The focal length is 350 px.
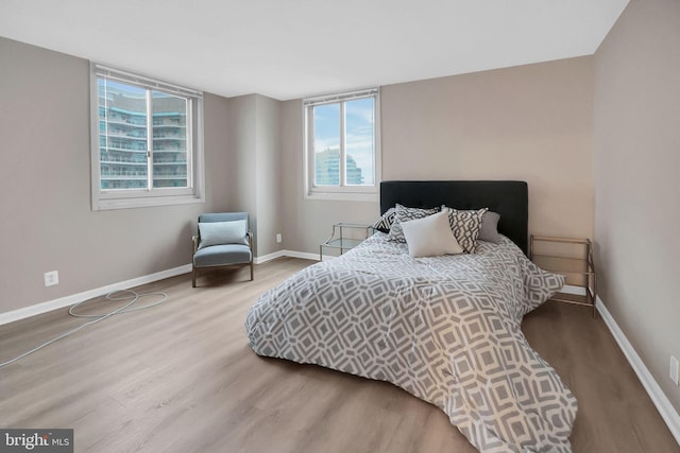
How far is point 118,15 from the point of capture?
8.56 feet

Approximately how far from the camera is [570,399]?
1.65m

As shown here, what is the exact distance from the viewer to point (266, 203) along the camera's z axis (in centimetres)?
513

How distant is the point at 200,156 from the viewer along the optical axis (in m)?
4.70

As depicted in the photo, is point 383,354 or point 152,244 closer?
point 383,354

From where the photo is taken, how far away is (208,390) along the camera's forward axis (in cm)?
204

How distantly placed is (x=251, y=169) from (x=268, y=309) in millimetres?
2970

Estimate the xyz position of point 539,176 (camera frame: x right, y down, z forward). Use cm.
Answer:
(209, -52, 369)

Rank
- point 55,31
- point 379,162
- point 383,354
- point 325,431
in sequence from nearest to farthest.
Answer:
1. point 325,431
2. point 383,354
3. point 55,31
4. point 379,162

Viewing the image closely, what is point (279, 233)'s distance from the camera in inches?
216

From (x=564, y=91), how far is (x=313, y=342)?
3.44 m

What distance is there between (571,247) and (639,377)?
5.66 feet

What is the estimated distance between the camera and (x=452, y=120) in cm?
407

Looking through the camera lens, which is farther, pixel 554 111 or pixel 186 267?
pixel 186 267

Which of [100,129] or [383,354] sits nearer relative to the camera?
[383,354]

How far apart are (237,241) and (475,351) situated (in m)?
3.31

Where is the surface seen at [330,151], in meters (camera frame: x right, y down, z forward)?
(-0.13, -1.09, 5.07)

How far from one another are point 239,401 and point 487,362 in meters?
1.32

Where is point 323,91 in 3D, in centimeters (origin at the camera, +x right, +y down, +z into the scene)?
(-22, -183, 477)

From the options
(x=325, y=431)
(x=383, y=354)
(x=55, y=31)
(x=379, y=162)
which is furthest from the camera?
(x=379, y=162)

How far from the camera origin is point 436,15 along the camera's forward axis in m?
2.61

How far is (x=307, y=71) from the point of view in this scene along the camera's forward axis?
12.9 feet

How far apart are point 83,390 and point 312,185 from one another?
374cm
